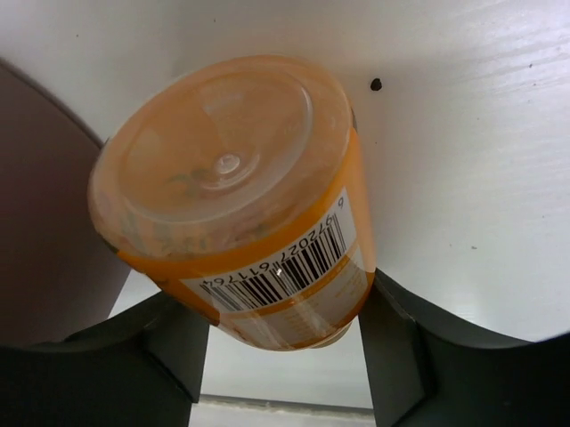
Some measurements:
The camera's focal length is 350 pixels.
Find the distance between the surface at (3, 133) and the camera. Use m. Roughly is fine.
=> 0.12
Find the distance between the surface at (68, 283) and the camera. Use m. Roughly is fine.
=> 0.13
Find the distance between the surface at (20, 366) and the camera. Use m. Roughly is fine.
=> 0.04
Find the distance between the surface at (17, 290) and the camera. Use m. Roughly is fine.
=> 0.11
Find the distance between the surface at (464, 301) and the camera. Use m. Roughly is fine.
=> 0.18
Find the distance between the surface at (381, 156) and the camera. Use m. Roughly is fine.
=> 0.12
